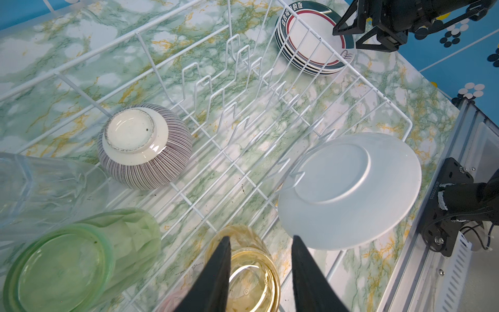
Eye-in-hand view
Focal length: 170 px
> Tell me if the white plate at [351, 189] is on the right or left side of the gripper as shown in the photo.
right
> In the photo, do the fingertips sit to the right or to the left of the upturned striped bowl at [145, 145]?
right
